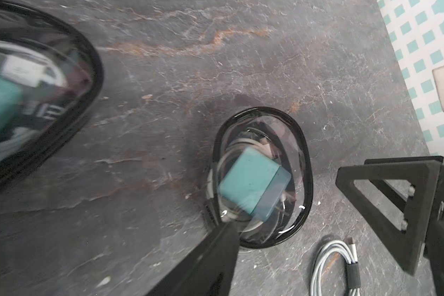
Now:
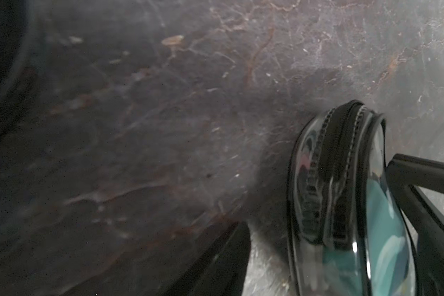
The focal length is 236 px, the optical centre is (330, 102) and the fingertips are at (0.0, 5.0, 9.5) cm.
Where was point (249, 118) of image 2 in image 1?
[187, 132]
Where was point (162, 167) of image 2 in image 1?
[139, 152]
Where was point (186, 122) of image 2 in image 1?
[152, 132]
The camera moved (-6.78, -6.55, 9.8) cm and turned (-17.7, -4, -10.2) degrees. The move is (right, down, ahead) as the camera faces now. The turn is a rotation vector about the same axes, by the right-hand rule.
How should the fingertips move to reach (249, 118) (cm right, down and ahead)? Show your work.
Match in image 1: (187, 132)
Lens distortion: small
Without the rotation = (187, 132) rotated by (17.7, 4, 10.2) degrees = (209, 35)
Parallax in y = 35 - 118 = -83 px
Pixels from centre = 35 - 102 = -67 px
Depth = (focal length * move down - pixels from centre * move ahead) / parallax = (236 * (-6.55) - (-67) * 9.8) / (-83) = (-1545.8 - (-656.6)) / (-83) = -889.2 / (-83) = 10.7 cm
Right of the camera = (x - centre x) * depth / focal length = (249 - 330) * 10.7 / 236 = -3.7 cm
Down from the camera = (y - centre y) * depth / focal length = (118 - 102) * 10.7 / 236 = 0.7 cm
Offset = (right, down, depth) - fingertips = (-3.7, 0.7, 10.7) - (0.0, 5.0, 9.5) = (-3.7, -4.3, 1.2) cm
Between the fingers? no
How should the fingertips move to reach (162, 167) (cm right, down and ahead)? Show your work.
Match in image 1: (139, 152)
Lens distortion: small
Without the rotation = (139, 152) rotated by (17.7, 4, 10.2) degrees = (165, 46)
Parallax in y = 46 - 167 = -121 px
Pixels from centre = 46 - 102 = -56 px
Depth = (focal length * move down - pixels from centre * move ahead) / parallax = (236 * (-6.55) - (-56) * 9.8) / (-121) = (-1545.8 - (-548.8)) / (-121) = -997 / (-121) = 8.2 cm
Right of the camera: about -5.9 cm
Down from the camera: about 2.1 cm
Offset = (right, down, depth) - fingertips = (-5.9, 2.1, 8.2) - (0.0, 5.0, 9.5) = (-5.9, -2.9, -1.3) cm
Between the fingers? no
